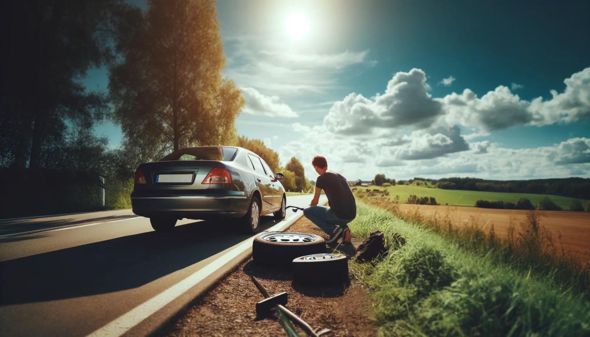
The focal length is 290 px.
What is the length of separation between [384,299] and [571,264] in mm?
4211

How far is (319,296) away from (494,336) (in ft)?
5.02

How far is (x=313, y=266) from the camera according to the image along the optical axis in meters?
3.02

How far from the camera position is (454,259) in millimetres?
2420

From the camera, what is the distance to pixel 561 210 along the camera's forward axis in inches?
941

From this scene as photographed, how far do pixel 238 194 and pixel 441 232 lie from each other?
159 inches

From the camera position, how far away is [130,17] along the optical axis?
15.4m

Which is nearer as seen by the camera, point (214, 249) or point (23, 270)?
point (23, 270)

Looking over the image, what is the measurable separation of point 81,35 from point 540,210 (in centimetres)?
1739

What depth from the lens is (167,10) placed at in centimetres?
1655

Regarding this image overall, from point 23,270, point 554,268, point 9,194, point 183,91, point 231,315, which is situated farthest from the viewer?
point 183,91

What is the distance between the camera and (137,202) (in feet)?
16.3

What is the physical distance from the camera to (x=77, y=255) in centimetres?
389

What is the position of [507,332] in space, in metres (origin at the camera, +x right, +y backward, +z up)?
(1.15, -1.58, -0.89)

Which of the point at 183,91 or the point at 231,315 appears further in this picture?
the point at 183,91

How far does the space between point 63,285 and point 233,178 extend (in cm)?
286

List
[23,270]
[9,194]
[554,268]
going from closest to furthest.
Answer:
[23,270] → [554,268] → [9,194]

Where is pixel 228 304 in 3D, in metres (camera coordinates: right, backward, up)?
(-0.58, -2.51, -1.17)

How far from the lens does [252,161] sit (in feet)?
22.0

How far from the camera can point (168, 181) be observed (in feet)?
16.4

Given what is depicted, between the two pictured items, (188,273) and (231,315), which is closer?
(231,315)

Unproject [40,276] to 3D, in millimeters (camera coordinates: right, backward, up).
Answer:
(-2626, -2998, -1108)

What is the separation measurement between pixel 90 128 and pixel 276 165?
45.8m
